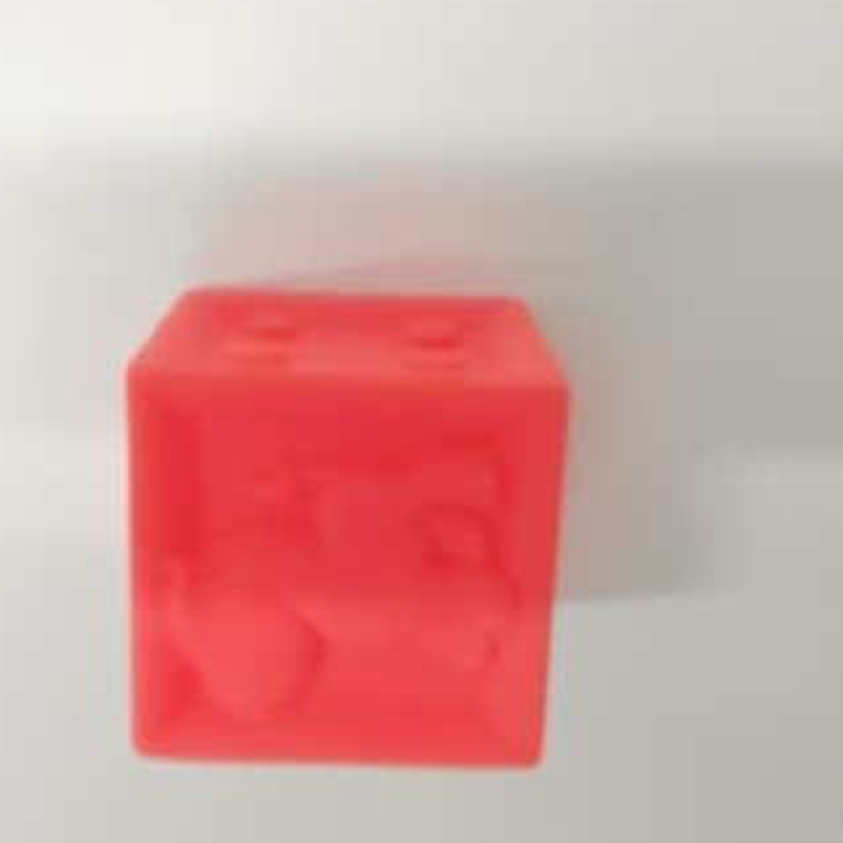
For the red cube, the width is 5 cm.
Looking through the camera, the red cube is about 16 cm away.
